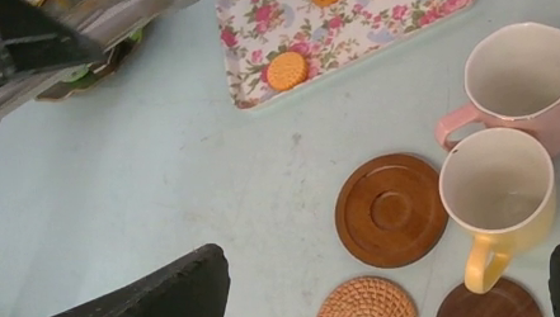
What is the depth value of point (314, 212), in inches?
It's 21.5 in away.
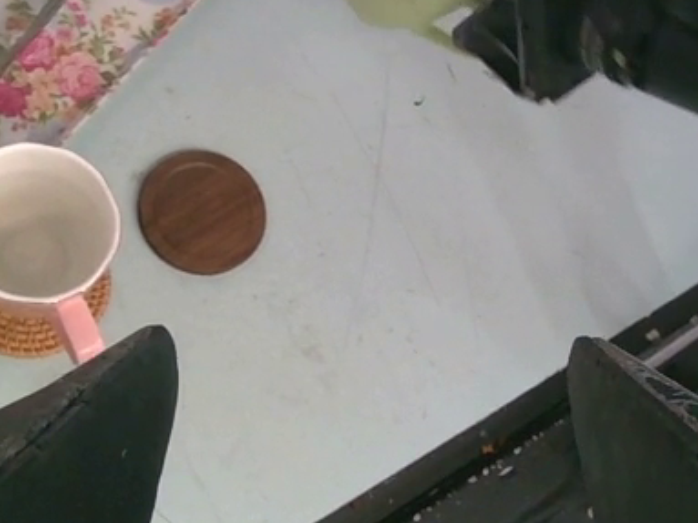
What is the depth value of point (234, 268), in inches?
It's 22.0 in away.
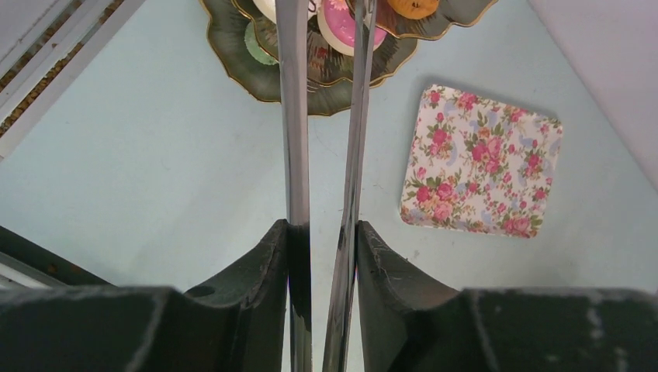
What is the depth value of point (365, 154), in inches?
It's 19.2 in away.
